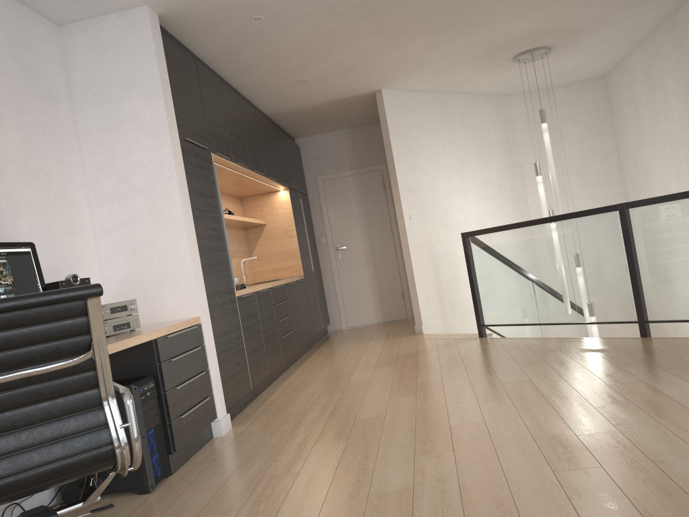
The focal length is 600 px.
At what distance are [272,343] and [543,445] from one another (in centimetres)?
300

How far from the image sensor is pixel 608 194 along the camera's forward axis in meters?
7.73

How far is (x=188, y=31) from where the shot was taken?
4.18 m

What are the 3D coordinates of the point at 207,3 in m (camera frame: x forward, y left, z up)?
(3.81, 0.87, 1.62)

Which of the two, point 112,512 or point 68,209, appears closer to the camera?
point 112,512

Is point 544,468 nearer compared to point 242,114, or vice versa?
point 544,468

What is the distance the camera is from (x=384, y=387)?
13.9 feet

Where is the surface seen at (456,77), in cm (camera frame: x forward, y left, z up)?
(652, -122, 198)

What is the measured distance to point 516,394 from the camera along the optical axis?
11.4 feet

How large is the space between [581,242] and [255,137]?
10.3 feet

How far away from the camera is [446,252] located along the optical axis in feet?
22.4

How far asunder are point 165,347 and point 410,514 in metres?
1.61

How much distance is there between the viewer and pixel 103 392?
70.6 inches

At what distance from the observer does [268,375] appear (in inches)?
199

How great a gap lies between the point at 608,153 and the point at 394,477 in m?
6.52

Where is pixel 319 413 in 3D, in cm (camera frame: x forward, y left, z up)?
(381, 16, -99)

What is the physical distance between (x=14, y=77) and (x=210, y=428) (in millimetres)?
2286

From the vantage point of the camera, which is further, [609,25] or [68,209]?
[609,25]

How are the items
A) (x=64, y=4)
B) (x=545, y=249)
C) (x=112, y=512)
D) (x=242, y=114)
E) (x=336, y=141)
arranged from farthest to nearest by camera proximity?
(x=336, y=141), (x=242, y=114), (x=545, y=249), (x=64, y=4), (x=112, y=512)

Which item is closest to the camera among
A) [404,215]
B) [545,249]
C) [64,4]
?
[64,4]

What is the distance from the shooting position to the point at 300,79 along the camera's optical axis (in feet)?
18.6

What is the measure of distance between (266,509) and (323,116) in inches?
219

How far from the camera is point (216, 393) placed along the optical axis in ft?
12.2
